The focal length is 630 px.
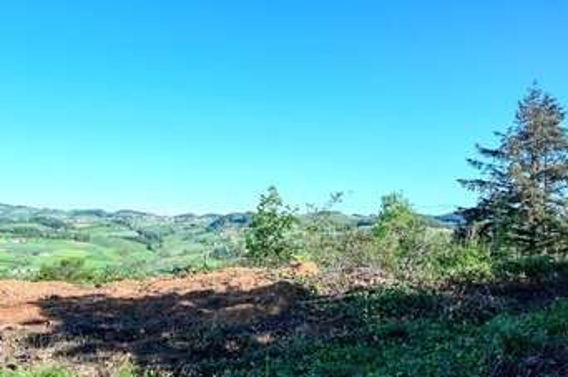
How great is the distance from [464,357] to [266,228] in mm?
15463

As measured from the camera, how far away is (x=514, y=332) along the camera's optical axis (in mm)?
6117

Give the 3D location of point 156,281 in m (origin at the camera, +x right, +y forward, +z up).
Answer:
(-2.78, 13.45, -2.05)

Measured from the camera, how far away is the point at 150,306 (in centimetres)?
1024

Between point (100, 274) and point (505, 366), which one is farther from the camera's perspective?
point (100, 274)

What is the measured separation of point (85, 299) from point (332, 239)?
7.95 m

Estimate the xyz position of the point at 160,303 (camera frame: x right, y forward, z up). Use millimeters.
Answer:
(-2102, 10419, -1958)

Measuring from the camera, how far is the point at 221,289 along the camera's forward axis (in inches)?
433

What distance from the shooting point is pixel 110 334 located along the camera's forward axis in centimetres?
859

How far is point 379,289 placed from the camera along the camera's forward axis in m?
9.22

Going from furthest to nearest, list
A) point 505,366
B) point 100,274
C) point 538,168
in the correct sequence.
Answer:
point 538,168 → point 100,274 → point 505,366

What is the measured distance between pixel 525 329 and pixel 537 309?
1.65 metres

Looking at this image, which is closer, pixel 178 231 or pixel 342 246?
pixel 342 246

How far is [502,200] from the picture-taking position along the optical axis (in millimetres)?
32148

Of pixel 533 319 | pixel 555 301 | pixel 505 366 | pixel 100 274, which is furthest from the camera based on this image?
pixel 100 274

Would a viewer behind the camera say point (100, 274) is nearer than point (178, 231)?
Yes

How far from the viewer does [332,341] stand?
7241 millimetres

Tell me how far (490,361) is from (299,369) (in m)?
1.80

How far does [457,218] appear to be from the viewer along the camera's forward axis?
33.4 m

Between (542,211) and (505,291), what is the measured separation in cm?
2357

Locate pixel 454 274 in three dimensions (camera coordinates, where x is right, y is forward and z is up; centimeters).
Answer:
(273, 1025, -143)

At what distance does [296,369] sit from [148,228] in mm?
56304

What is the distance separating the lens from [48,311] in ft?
34.1
